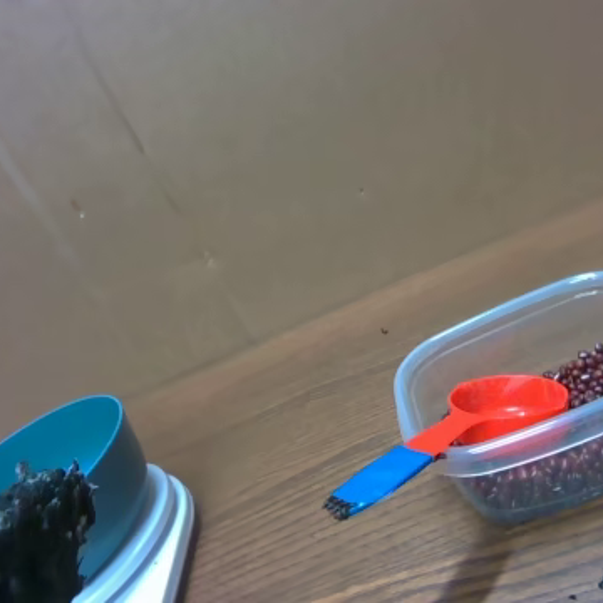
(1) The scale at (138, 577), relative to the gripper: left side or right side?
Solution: From what I can see, left.
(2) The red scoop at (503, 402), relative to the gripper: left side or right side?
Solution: From what I can see, right.
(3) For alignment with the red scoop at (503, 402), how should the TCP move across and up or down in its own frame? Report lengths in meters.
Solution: It's 0.082 meters right and 0.115 meters down.
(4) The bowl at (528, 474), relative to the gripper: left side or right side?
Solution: From what I can see, right.
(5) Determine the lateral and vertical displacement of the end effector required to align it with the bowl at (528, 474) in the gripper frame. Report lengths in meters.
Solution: Shift 0.080 meters right and 0.113 meters down.
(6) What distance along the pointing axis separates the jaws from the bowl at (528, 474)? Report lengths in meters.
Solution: The bowl at (528, 474): 0.130 meters.
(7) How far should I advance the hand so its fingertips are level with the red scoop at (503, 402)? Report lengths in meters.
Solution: Approximately 0.191 meters.
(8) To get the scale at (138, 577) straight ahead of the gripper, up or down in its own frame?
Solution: You'd move down.
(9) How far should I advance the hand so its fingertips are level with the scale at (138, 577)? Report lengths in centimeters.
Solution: 16.6 centimeters or so.
